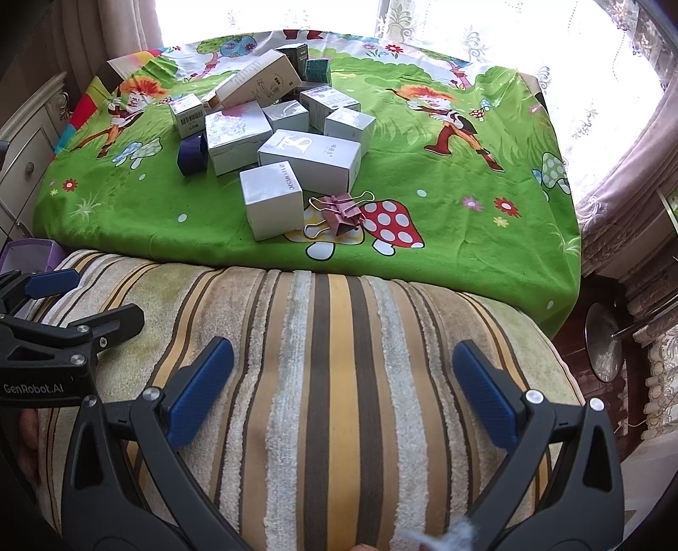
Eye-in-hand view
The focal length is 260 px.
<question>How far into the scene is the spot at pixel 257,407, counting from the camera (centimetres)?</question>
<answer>8</answer>
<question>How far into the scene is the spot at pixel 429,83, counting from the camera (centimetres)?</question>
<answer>43</answer>
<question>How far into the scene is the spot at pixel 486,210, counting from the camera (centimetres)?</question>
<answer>24</answer>
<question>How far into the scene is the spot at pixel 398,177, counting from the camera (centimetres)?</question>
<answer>25</answer>
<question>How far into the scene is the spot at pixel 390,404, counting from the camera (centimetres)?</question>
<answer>9</answer>
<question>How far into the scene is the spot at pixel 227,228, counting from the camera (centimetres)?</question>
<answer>20</answer>
